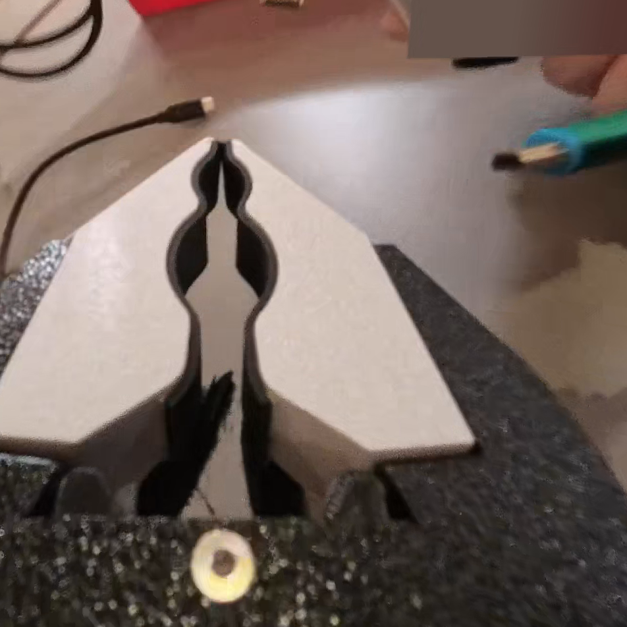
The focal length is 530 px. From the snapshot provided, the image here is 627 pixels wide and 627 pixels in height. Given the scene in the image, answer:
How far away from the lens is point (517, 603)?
0.191 feet

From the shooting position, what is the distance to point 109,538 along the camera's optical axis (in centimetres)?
5.5

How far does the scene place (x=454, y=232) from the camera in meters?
0.21

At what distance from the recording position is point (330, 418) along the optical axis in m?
0.07

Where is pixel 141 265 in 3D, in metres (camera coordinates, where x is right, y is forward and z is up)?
(-0.030, 0.087, 0.009)

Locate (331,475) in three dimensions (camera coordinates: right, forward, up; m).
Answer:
(0.001, 0.076, -0.019)

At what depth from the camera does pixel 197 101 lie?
0.965 ft

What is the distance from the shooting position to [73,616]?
5.0cm

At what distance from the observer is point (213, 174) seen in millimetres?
118

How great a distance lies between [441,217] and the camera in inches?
8.49

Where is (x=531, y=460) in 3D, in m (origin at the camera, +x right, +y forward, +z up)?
(0.024, 0.073, -0.015)

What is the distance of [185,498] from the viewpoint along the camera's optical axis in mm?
184
